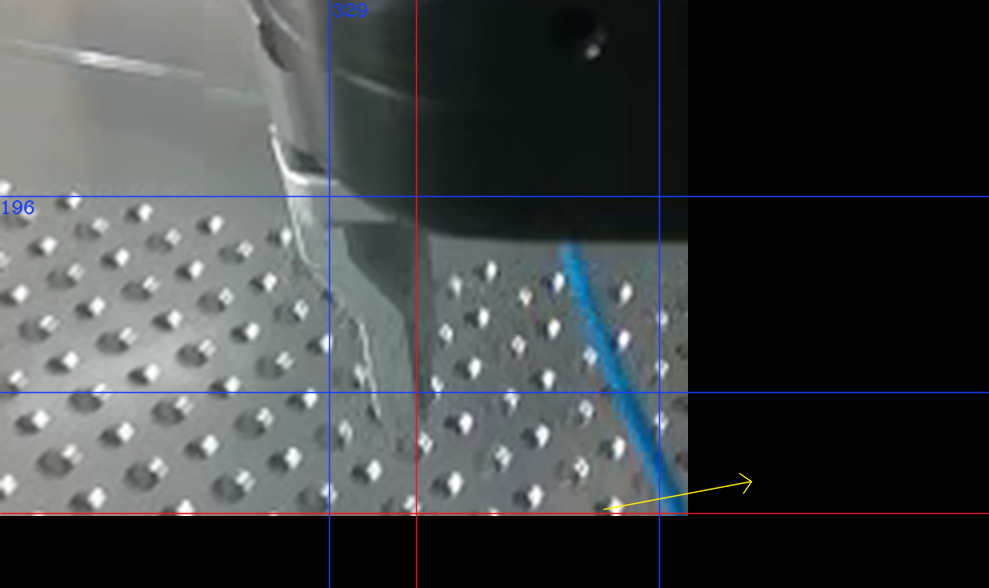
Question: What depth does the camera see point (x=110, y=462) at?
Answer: It's about 29.8 centimeters away.

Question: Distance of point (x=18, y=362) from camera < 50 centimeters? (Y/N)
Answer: Y

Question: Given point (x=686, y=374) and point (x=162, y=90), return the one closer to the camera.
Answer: Point (x=686, y=374) is closer.

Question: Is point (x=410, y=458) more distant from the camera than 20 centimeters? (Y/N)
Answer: Y

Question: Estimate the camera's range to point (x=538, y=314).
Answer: Estimated at 33.8 centimeters.

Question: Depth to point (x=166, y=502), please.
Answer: Roughly 28.9 centimeters.

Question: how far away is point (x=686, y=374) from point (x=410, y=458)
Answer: approx 8.1 centimeters

